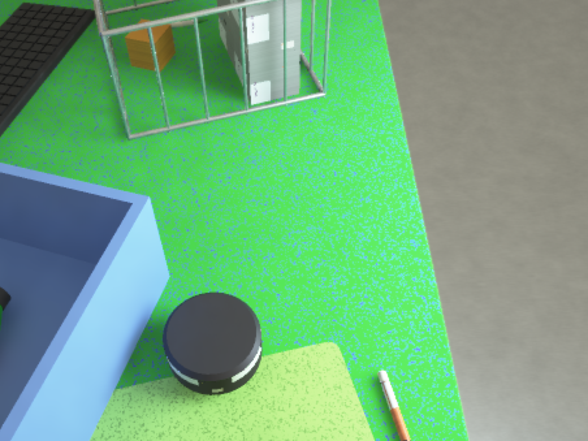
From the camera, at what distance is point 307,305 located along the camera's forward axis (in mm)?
581

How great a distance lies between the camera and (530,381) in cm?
150.4

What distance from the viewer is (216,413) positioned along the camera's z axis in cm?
51.2

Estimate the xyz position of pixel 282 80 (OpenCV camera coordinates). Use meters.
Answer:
(-0.015, -0.172, 0.748)

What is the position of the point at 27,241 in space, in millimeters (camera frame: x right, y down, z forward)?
(-278, 22, 606)

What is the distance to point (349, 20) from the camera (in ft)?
2.875

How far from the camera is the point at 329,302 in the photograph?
583 millimetres

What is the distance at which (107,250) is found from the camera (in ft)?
1.534

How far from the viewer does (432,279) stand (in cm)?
60.2

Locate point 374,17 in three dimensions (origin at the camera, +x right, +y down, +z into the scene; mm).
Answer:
(109, -286, 879)

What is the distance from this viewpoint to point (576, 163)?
194.4 centimetres

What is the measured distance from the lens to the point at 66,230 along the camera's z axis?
56.6 centimetres
